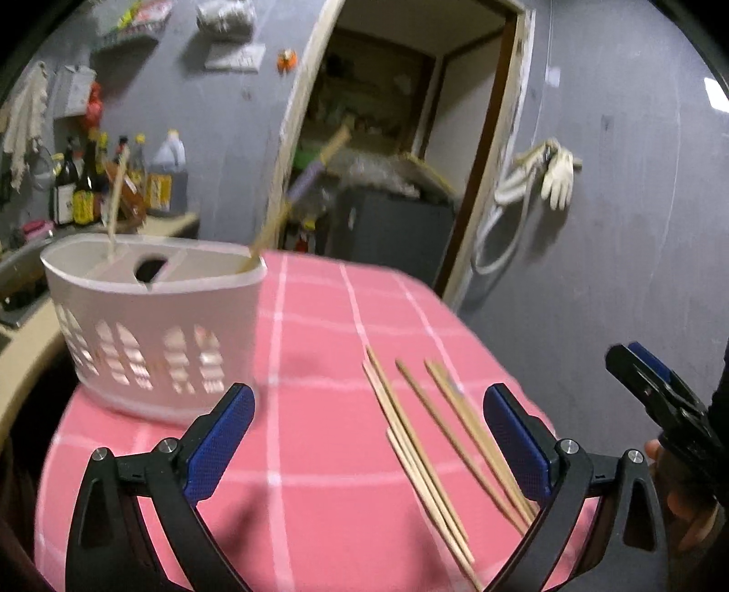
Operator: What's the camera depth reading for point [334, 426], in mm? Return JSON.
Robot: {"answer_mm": 223}
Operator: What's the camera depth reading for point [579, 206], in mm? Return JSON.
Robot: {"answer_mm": 638}
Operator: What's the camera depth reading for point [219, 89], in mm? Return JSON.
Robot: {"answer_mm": 535}
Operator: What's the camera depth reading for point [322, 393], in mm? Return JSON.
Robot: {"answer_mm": 253}
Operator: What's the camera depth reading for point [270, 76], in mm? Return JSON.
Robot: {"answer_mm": 561}
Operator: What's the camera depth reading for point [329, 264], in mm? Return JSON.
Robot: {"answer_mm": 517}
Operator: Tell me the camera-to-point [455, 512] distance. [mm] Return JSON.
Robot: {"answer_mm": 162}
